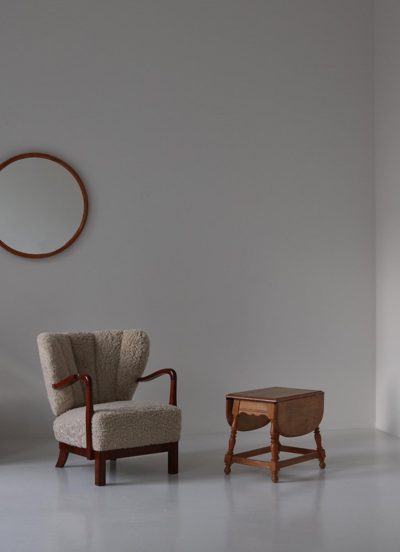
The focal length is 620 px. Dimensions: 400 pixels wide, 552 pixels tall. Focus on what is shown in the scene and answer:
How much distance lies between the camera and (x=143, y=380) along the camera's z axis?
3658 mm

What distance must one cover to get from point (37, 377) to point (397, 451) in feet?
7.83

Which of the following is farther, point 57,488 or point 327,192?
point 327,192

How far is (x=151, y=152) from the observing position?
14.6 feet

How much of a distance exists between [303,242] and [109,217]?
56.9 inches

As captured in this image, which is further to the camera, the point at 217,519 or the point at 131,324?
the point at 131,324

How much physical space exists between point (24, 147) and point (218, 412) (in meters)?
2.30

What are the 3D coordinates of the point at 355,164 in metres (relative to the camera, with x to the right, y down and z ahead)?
(1.19, -0.85, 4.75)

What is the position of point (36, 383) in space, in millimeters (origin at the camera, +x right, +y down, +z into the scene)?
(-1112, 734, 4227)

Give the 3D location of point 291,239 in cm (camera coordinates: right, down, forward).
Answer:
(68, -27, 463)

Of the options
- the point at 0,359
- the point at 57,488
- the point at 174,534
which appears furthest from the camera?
the point at 0,359

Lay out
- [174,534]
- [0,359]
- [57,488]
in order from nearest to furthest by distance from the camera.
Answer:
[174,534], [57,488], [0,359]

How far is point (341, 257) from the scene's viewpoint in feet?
15.4

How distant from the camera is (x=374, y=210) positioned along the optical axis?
477 cm

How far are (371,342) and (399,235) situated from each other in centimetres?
86

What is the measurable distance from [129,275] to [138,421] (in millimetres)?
1483

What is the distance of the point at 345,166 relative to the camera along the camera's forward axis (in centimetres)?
474

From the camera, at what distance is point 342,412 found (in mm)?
4648

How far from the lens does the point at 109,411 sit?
3068 mm

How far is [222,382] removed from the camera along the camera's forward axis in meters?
4.48

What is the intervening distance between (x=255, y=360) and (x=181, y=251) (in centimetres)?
96

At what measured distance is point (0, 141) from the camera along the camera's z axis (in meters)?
4.23

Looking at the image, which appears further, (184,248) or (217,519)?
(184,248)
